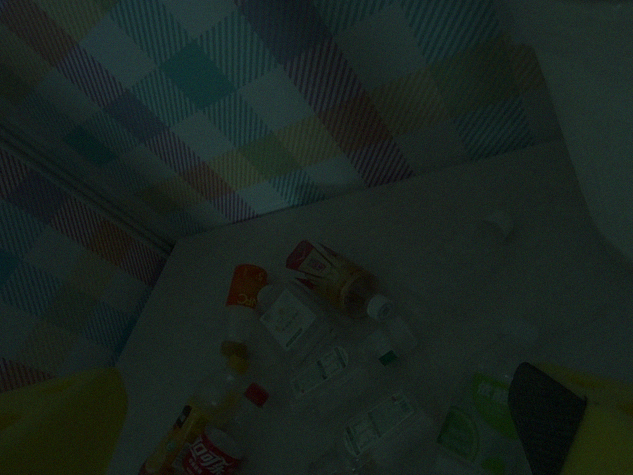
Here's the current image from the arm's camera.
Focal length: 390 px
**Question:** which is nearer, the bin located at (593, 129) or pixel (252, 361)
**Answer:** The bin located at (593, 129).

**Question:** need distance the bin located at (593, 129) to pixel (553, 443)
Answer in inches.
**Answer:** 9.7 in.

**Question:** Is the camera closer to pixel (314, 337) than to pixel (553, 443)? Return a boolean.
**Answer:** False

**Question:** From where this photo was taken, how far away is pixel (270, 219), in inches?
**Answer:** 31.4 in.

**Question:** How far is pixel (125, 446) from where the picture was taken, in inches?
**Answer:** 25.8 in.

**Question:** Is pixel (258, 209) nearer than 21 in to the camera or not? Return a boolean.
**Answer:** False

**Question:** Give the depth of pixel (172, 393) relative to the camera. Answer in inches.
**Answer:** 26.1 in.

